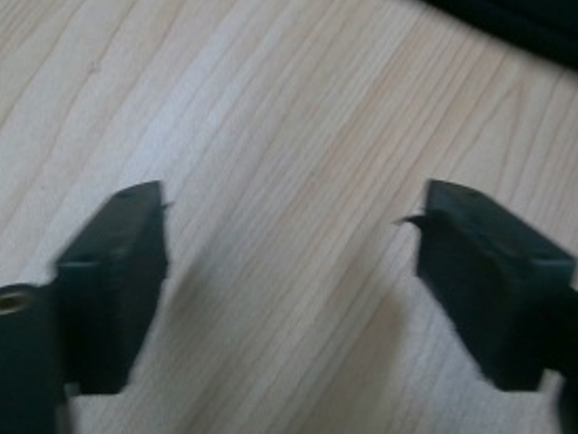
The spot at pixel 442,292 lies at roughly 0.09 meters from the camera.
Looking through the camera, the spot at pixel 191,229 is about 0.12 meters away.
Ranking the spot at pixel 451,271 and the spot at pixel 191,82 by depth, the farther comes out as the spot at pixel 191,82.
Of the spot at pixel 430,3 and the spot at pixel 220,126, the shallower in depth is the spot at pixel 220,126.
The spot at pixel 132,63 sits 0.14 meters from the camera.
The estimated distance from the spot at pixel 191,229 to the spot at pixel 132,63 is 0.06 meters.
